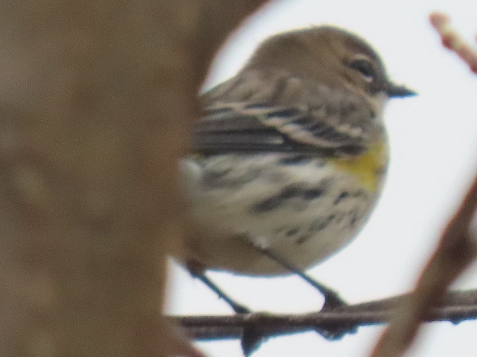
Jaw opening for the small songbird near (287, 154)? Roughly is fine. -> Roughly 6 cm.
